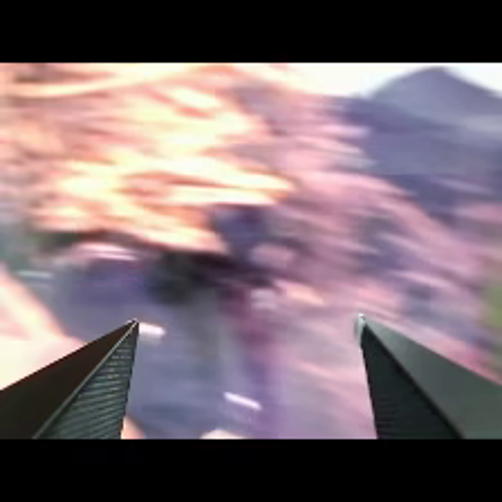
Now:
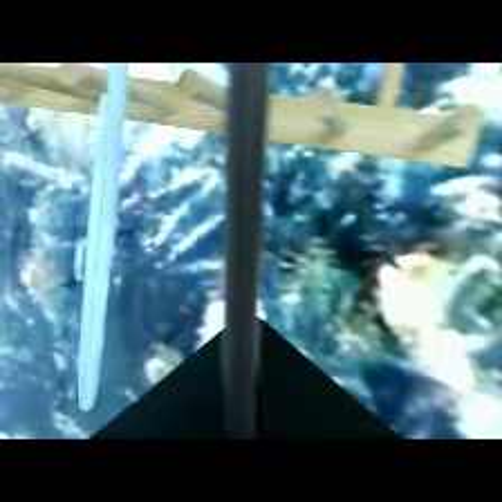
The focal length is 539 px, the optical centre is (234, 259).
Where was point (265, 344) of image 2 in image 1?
on the gripper
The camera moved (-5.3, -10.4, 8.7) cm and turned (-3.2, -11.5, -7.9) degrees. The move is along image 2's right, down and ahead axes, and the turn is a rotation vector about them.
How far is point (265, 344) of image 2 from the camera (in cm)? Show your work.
Match in image 1: it moves with the camera, so can't triangulate
Estimated depth ~ 14.8 cm
